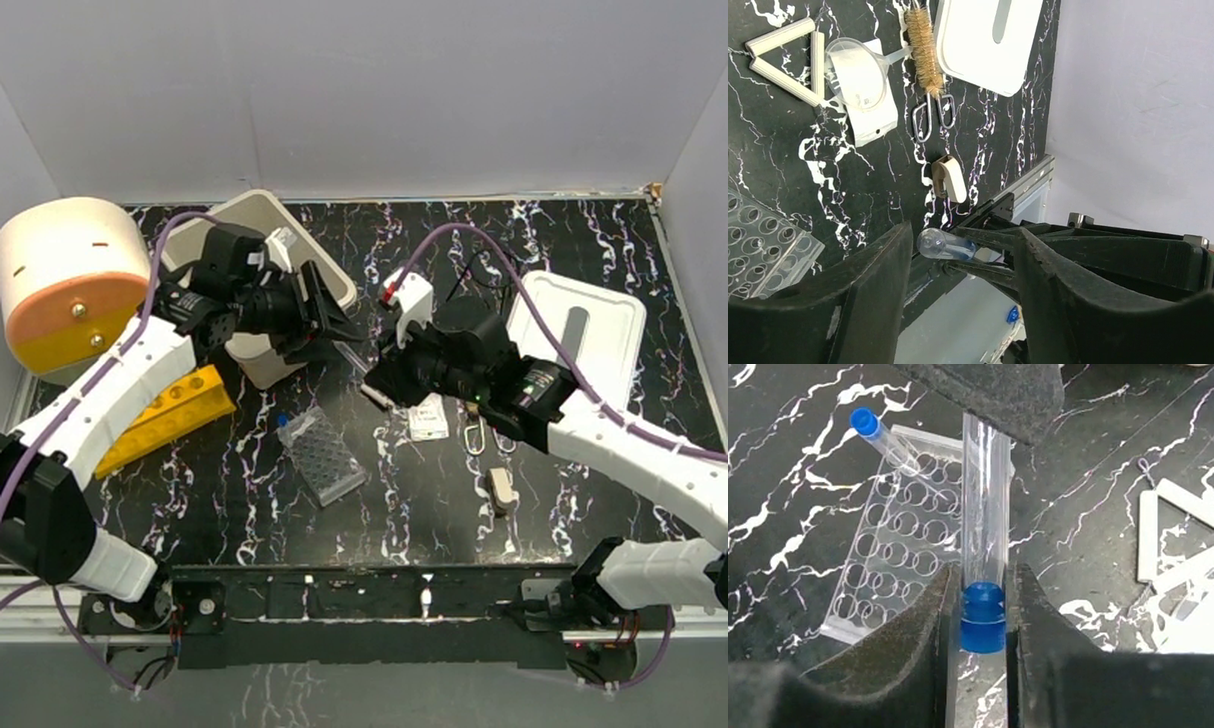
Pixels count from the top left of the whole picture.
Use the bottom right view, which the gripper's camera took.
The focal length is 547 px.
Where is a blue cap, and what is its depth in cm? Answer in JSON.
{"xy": [983, 621], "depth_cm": 14.2}
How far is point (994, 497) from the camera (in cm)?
14.5
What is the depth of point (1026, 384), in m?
0.105
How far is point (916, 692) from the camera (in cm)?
6.7
